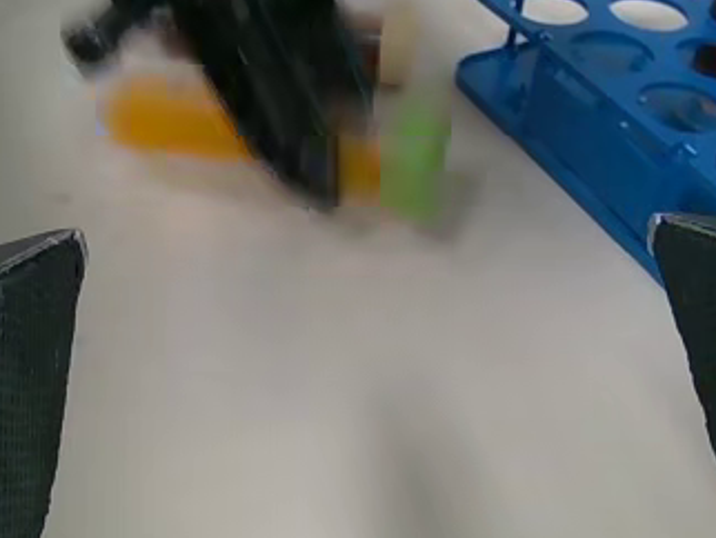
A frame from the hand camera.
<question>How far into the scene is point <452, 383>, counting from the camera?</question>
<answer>9.5 in</answer>
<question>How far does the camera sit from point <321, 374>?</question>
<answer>9.4 in</answer>
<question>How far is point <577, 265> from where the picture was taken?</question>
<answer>11.1 in</answer>
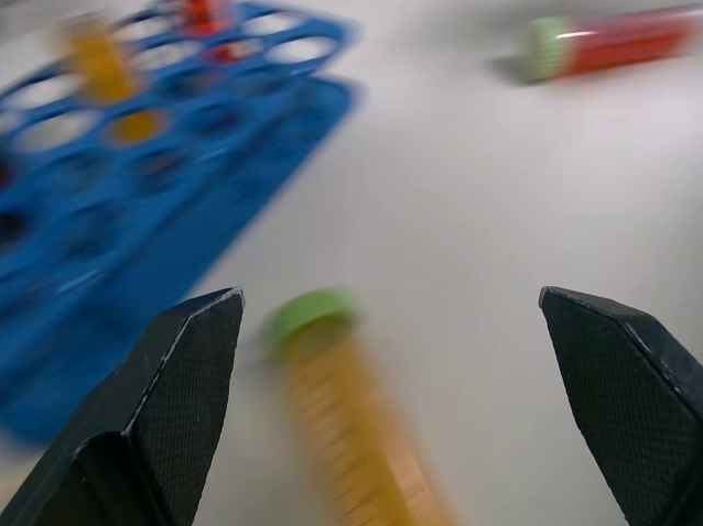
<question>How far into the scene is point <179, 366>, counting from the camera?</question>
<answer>2.7 in</answer>
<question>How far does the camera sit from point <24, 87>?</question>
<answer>8.5 in</answer>
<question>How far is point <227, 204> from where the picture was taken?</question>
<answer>7.7 in</answer>
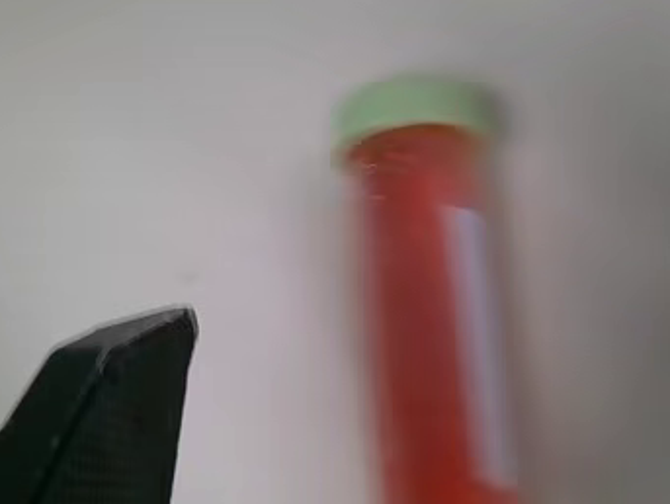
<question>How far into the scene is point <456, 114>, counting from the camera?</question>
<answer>6.4 in</answer>
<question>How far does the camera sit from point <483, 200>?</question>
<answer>6.8 in</answer>
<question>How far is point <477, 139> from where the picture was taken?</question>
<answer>6.9 in</answer>
